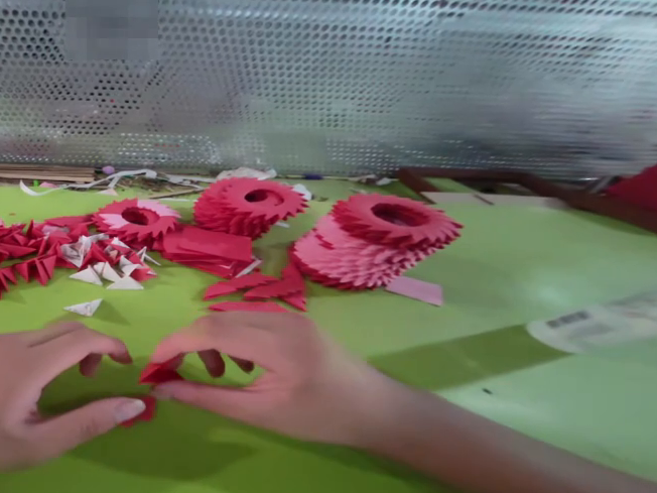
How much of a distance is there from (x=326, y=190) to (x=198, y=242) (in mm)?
341

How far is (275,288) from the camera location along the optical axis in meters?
0.349

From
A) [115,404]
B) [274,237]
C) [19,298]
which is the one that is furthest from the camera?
[274,237]

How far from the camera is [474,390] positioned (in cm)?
35.4

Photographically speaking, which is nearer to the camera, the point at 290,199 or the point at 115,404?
the point at 115,404

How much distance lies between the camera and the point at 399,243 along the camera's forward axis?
1.200 ft

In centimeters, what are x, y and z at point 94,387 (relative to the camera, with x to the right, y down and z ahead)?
(-13.3, 13.1, 17.9)

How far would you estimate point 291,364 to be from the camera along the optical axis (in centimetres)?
17.3

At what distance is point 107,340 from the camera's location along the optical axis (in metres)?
0.156

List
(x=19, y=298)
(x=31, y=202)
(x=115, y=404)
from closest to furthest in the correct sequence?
(x=115, y=404)
(x=19, y=298)
(x=31, y=202)

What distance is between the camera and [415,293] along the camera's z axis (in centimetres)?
44.4

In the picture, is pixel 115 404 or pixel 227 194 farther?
pixel 227 194

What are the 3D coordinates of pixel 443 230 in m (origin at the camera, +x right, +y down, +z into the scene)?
(0.081, -0.016, 0.385)

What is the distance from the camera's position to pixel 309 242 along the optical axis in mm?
399

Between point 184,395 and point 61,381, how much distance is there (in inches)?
3.61

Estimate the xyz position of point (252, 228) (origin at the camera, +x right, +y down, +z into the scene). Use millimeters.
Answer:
(-67, -29, 402)

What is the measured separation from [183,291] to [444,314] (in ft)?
0.822

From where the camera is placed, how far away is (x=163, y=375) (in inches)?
6.66

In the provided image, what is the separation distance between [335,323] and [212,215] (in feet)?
0.610

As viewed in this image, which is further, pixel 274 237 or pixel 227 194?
pixel 274 237

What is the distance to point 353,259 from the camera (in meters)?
0.377

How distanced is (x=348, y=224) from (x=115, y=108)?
607 mm

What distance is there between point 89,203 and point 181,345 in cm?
32.8
